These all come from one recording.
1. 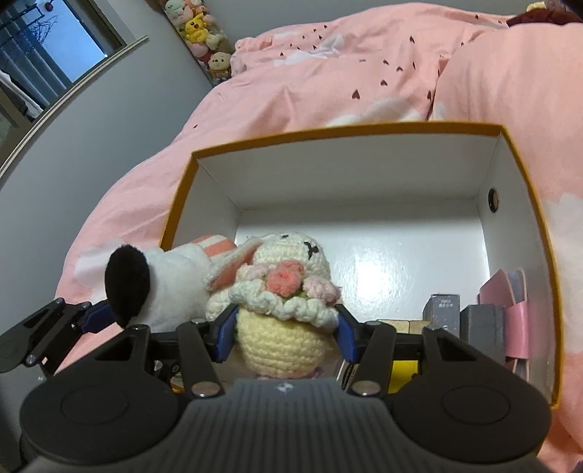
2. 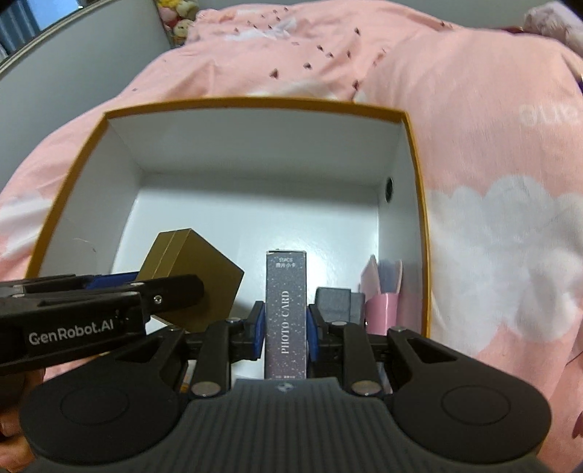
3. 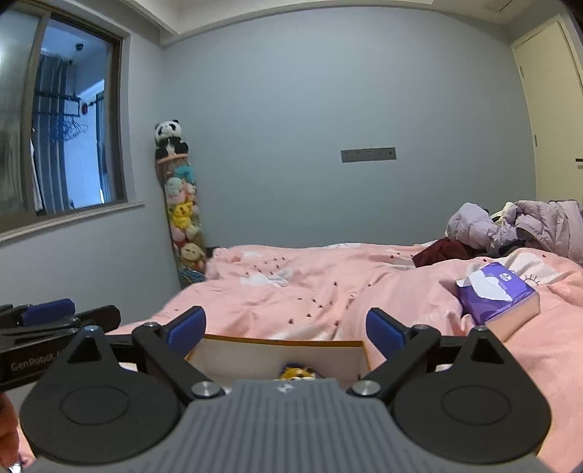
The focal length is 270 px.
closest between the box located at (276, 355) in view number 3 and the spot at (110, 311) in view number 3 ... the spot at (110, 311) in view number 3
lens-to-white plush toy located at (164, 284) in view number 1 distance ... 14.3 centimetres
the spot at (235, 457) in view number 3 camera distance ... 3.6 centimetres
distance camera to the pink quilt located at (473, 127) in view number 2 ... 14.4 centimetres
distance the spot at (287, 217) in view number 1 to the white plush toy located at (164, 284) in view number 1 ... 19.7 centimetres
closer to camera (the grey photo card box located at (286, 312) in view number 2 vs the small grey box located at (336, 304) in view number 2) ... the grey photo card box
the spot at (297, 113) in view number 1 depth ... 31.6 centimetres
